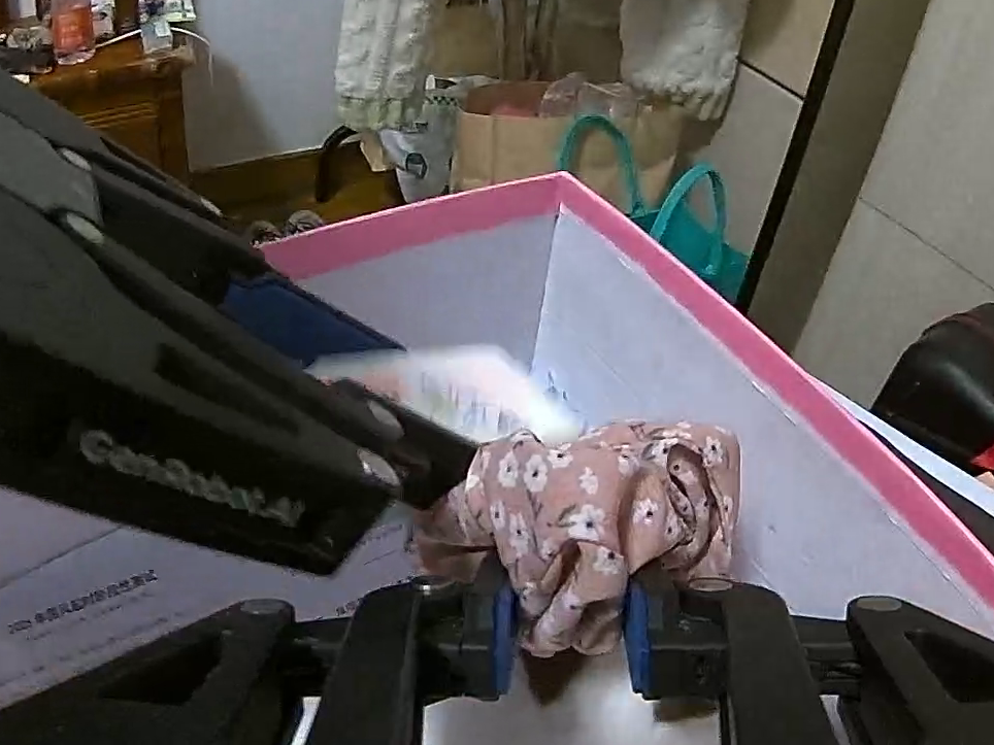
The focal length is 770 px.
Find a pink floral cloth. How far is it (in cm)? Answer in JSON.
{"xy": [590, 503], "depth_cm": 11.7}
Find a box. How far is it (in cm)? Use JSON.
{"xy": [683, 286], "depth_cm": 22.1}
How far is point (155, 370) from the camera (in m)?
0.08
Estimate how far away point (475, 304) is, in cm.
26.6
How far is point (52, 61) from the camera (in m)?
0.83
